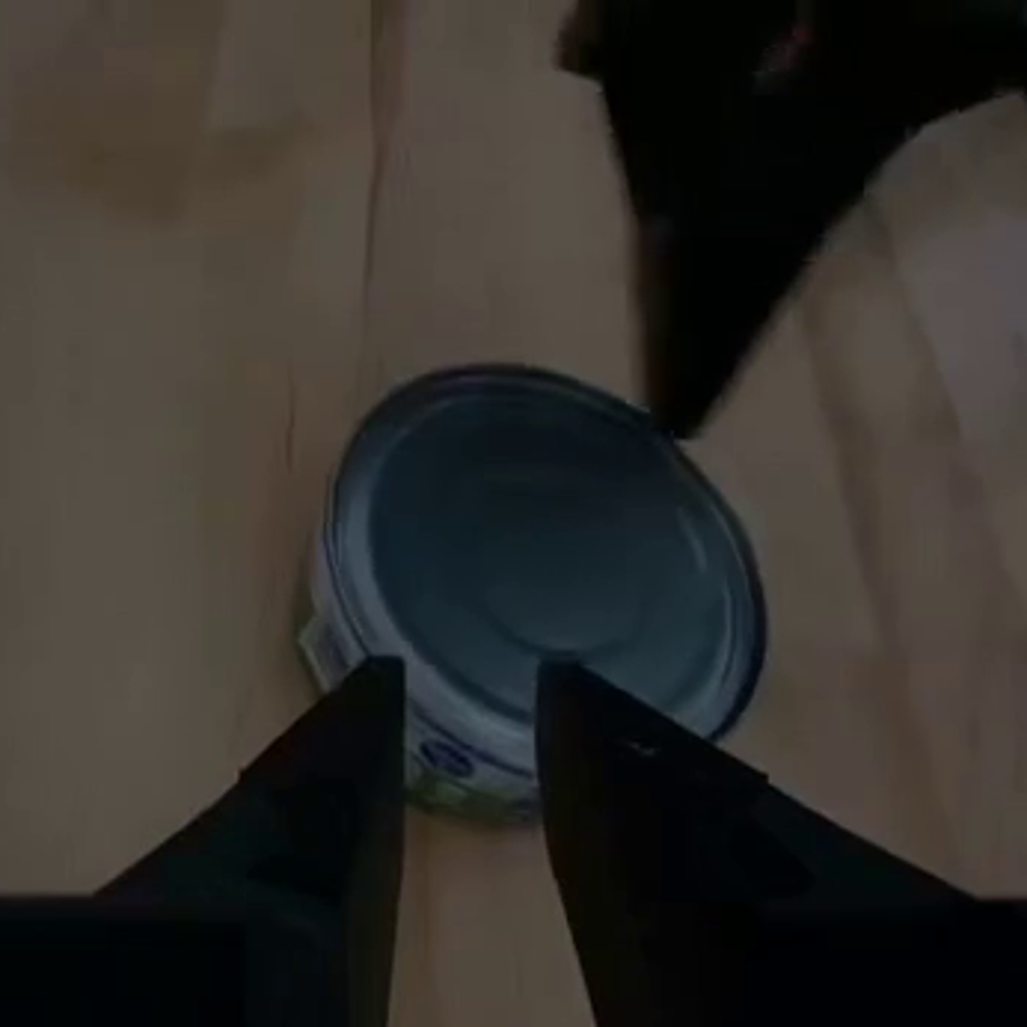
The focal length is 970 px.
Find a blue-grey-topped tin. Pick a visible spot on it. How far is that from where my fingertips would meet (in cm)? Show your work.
Where the fingertips would meet: pixel (485, 711), depth ≈ 11.0 cm
Blue-grey-topped tin: pixel (529, 544), depth ≈ 17.6 cm
Forward = object depth - fingertip depth = 17.6 - 11.0 = 6.6 cm
Right of the fingertips ≈ 1.4 cm
Down from the fingertips ≈ -1.9 cm
Total distance = sqrt(forward^2 + right^2 + down^2) = sqrt(6.6^2 + 1.4^2 + (-1.9)^2) = 7.0 cm
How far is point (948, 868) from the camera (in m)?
0.206
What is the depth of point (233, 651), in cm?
18.2
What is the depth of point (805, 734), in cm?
21.3
